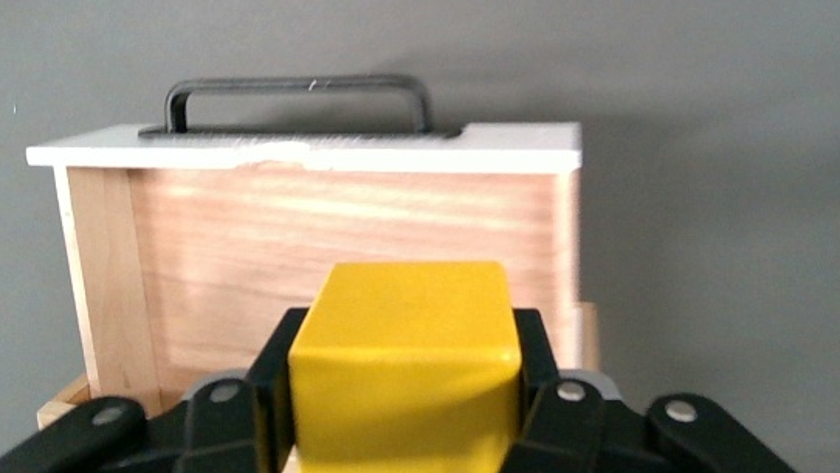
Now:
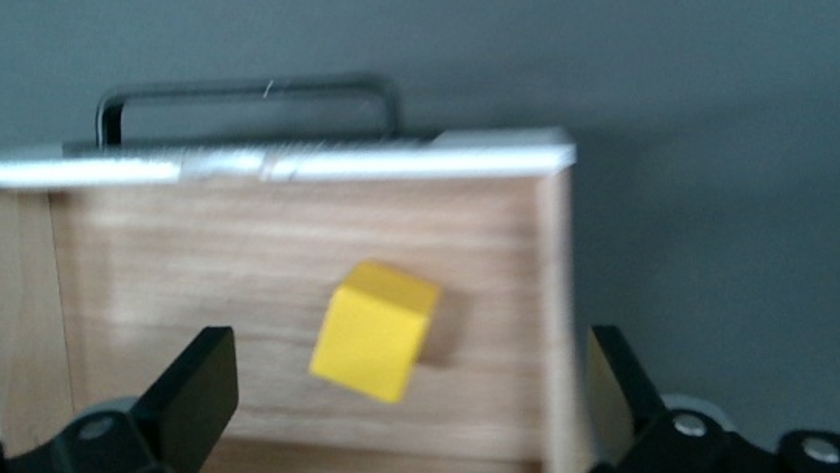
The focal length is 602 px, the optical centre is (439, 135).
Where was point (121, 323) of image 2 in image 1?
[190, 281]
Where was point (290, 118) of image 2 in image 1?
[337, 99]
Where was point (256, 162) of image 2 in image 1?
[301, 152]
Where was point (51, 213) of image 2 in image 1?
[130, 185]
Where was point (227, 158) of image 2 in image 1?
[276, 149]
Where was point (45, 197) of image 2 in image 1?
[124, 172]
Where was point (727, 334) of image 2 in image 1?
[744, 312]
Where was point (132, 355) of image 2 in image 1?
[200, 309]
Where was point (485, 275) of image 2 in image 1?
[507, 254]
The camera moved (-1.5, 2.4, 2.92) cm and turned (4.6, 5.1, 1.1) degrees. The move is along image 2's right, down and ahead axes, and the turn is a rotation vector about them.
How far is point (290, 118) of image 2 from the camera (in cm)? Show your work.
In image 1: (337, 99)
Lens distortion: small
Without the rotation = (337, 99) rotated by (-4.6, -5.1, -1.1) degrees = (281, 150)
Disparity in y = 150 - 118 = 32 px
Pixels from centre = 150 - 135 = 15 px
Depth = (focal length · move down - pixels from centre · move ahead) / disparity = (602 · 2.4 - 15 · 2.92) / 32 = (1444.8 - 43.8) / 32 = 1401 / 32 = 43.8 cm
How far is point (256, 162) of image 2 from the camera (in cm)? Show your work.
In image 1: (301, 152)
Lens distortion: small
Without the rotation = (301, 152) rotated by (-4.6, -5.1, -1.1) degrees = (243, 205)
Disparity in y = 205 - 162 = 43 px
Pixels from centre = 205 - 135 = 70 px
Depth = (focal length · move down - pixels from centre · move ahead) / disparity = (602 · 2.4 - 70 · 2.92) / 43 = (1444.8 - 204.4) / 43 = 1240.4 / 43 = 28.8 cm
